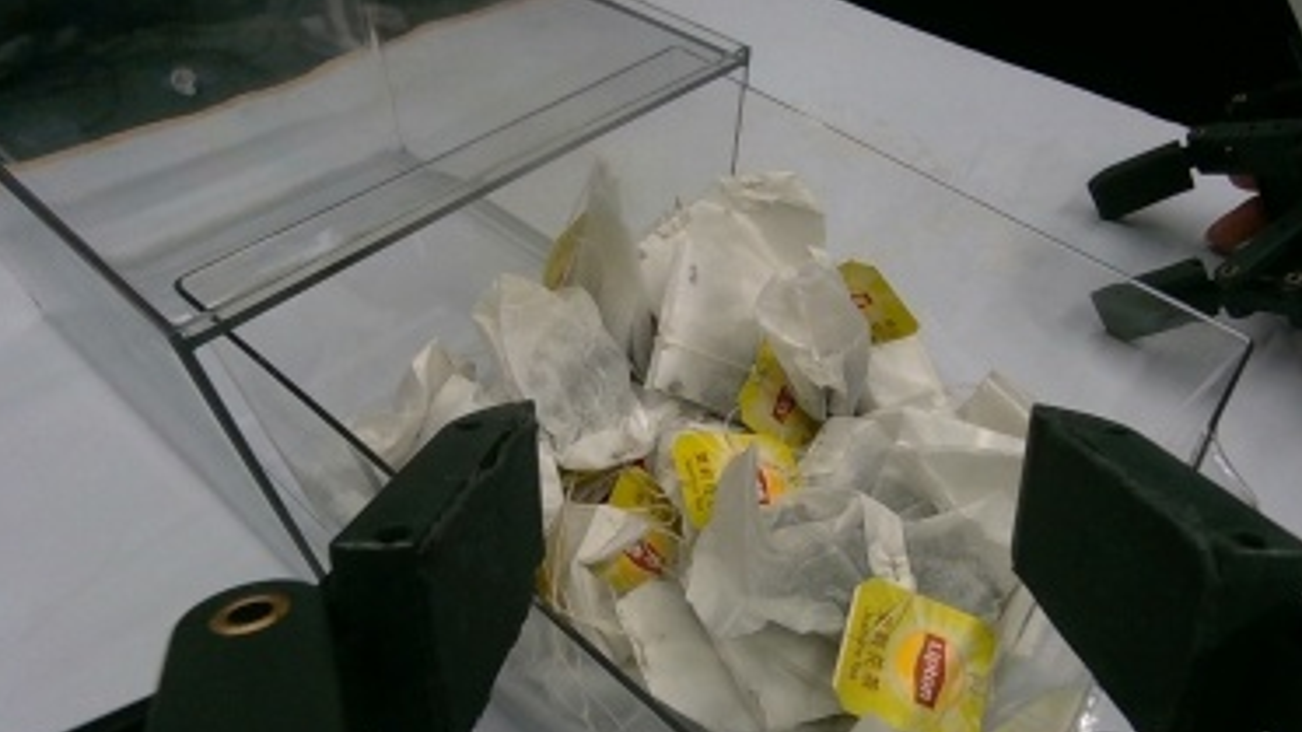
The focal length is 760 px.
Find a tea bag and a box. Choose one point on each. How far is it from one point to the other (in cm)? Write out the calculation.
Tea bag: at (565, 366), depth: about 18.7 cm
Box: at (260, 211), depth: about 31.6 cm
Gap in the image plane: about 16.8 cm
Depth gap = 31.6 - 18.7 = 12.9 cm
Total distance = sqrt(gap in the image plane^2 + depth gap^2) = sqrt(16.8^2 + 12.9^2) = 21.2 cm
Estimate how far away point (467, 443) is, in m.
0.086
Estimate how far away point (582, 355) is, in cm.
19.0
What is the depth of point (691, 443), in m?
0.186
